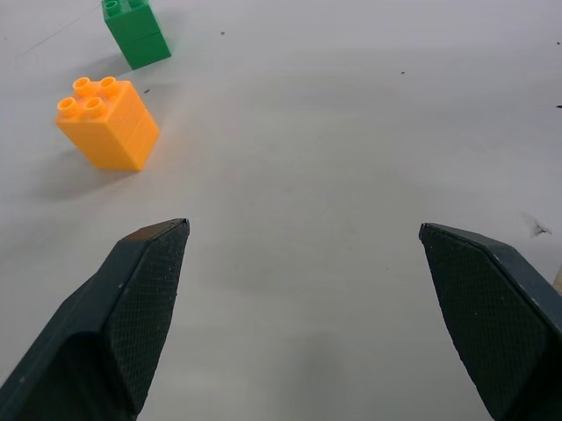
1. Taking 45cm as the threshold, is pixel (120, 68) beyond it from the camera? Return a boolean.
False
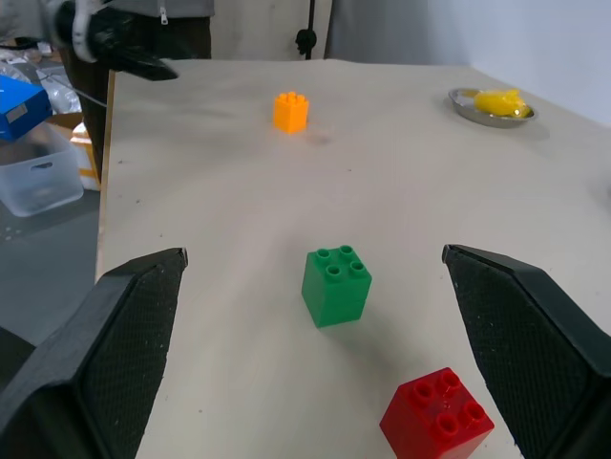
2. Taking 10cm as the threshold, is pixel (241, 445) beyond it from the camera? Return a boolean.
True
